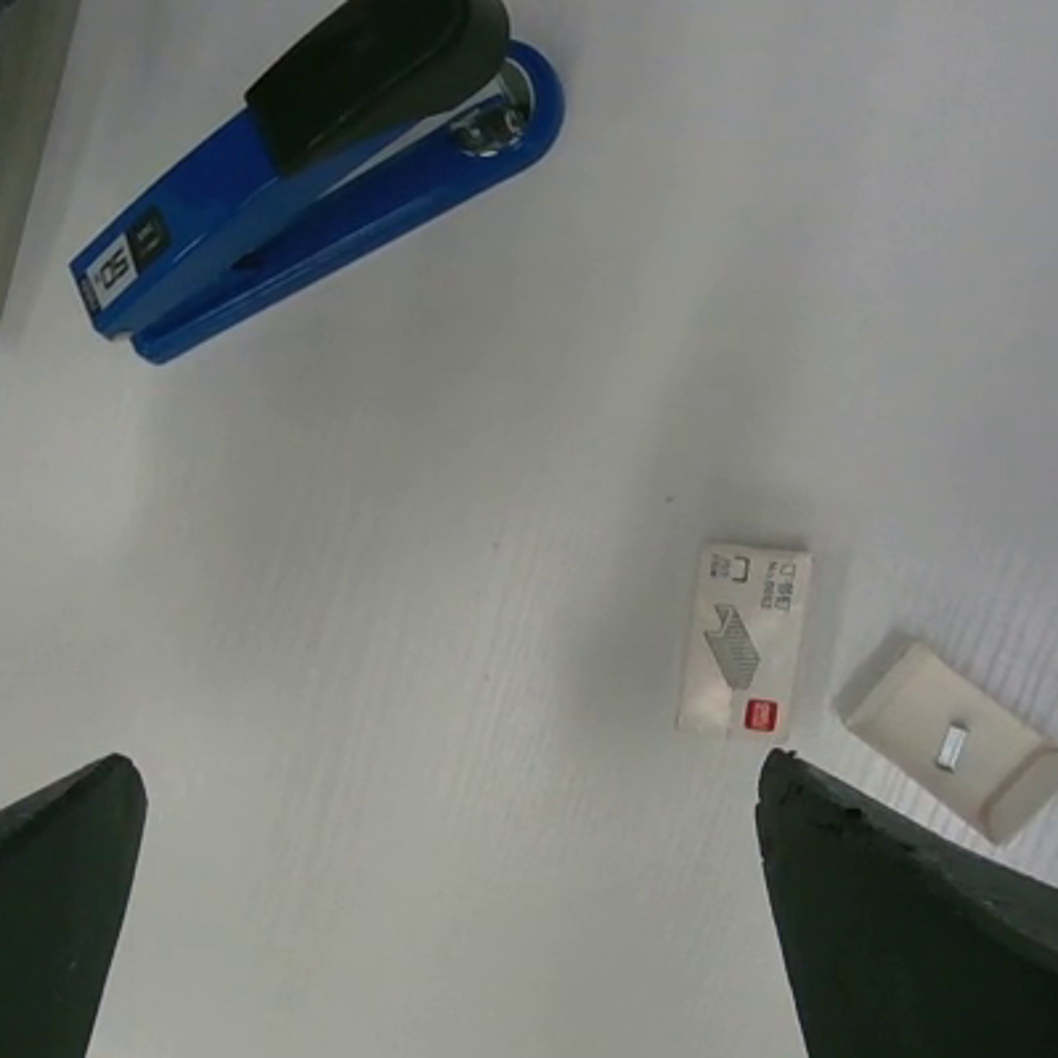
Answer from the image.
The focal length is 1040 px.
**Question:** How much distance separates the camera from the small white box @ (749,608) in meters? A rough figure will do.
**Answer:** That's 0.28 m.

**Question:** I'd like to know the width of the small white box @ (749,608). Measure in meters. A rough figure will do.
**Answer:** Best guess: 0.03 m.

**Question:** The small white box @ (749,608), length end to end in meters? A rough figure will do.
**Answer:** It comes to about 0.05 m.

**Question:** If you measured straight from the small white box @ (749,608) to the blue stapler @ (311,178) with a ruler, what would you get in meters? A rough figure will do.
**Answer:** About 0.16 m, straight-line.

